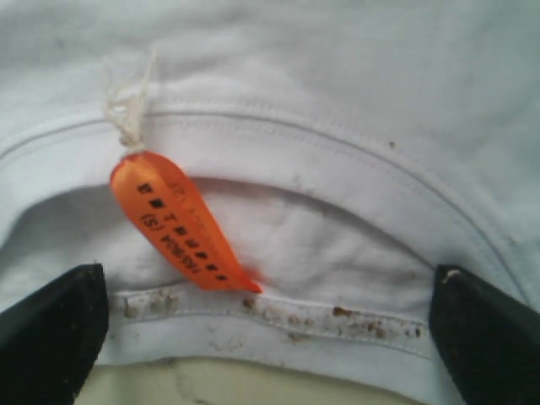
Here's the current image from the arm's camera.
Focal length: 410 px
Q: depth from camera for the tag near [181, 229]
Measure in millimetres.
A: 103 millimetres.
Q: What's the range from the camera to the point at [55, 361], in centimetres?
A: 9.3 centimetres.
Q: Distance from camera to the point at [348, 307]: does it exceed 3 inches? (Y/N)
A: Y.
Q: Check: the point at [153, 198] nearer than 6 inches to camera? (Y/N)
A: Y.
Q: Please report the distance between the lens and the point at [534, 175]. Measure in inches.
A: 4.5 inches.
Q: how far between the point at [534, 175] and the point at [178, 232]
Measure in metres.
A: 0.096 metres.
